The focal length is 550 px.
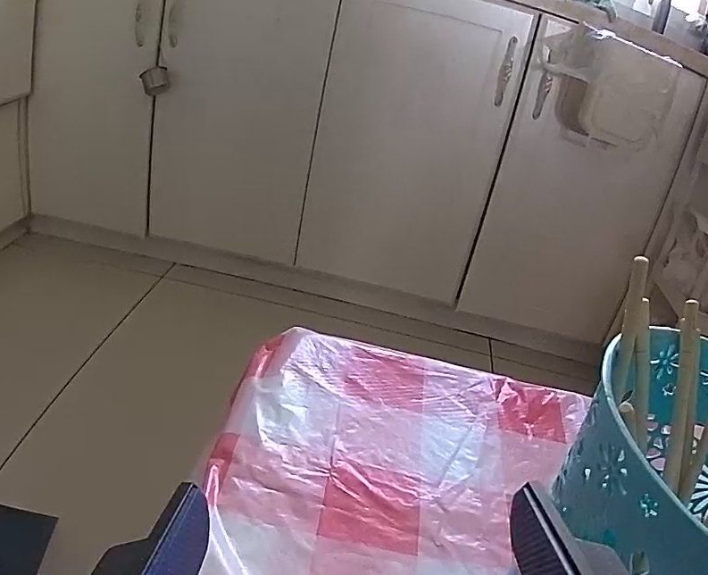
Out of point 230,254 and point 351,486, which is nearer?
point 351,486

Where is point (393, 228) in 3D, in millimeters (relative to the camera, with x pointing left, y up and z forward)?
(-83, 127, 1168)

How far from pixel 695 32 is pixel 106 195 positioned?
170.8 cm

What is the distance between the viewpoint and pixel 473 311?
1.230 m

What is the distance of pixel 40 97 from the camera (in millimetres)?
1116

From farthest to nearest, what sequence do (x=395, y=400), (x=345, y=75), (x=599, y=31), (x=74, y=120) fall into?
(x=74, y=120), (x=345, y=75), (x=599, y=31), (x=395, y=400)

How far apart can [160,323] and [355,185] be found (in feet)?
1.644

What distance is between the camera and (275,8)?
98.1cm

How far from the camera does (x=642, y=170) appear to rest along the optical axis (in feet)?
3.285

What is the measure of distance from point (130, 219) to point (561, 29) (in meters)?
1.038

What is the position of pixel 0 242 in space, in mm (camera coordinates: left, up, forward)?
(908, 141, 1206)

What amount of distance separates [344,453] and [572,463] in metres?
0.173

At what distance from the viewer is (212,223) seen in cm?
123.4

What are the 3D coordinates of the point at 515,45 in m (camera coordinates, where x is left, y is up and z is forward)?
(-0.303, 0.467, 0.947)

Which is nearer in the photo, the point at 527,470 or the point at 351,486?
the point at 351,486

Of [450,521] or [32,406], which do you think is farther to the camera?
[32,406]

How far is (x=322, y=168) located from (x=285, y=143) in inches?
3.73

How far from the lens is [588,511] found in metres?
0.149

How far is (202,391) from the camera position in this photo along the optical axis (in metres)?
0.961

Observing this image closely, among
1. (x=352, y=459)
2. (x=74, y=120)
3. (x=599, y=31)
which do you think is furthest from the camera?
(x=74, y=120)

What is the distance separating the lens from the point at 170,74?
1.067 metres

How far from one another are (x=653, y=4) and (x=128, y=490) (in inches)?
67.99

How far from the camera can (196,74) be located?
1.064 m
